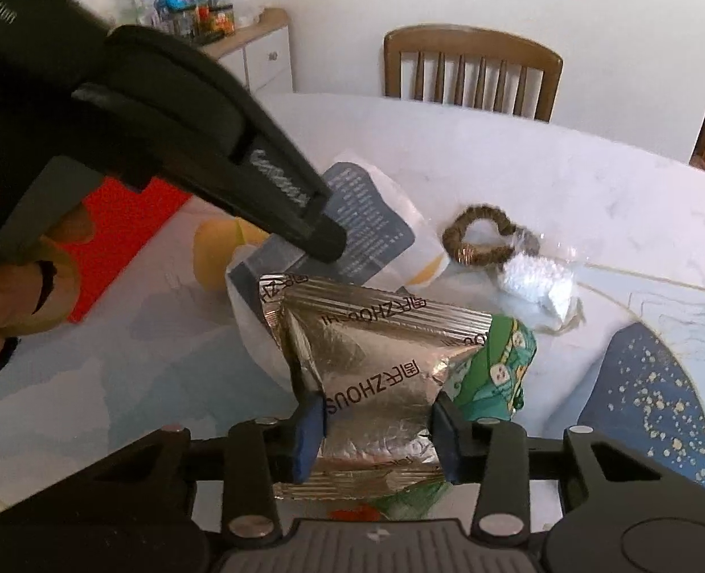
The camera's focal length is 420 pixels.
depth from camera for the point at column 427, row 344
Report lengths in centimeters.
Somewhere near 12.2 cm.
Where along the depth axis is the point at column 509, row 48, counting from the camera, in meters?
Around 0.877 m.
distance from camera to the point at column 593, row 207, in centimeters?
Its depth is about 35.9 cm.
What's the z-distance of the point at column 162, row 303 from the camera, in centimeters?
I'd say 28.5 cm.
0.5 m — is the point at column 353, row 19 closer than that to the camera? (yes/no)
No.
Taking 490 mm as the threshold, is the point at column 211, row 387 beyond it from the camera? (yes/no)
No.
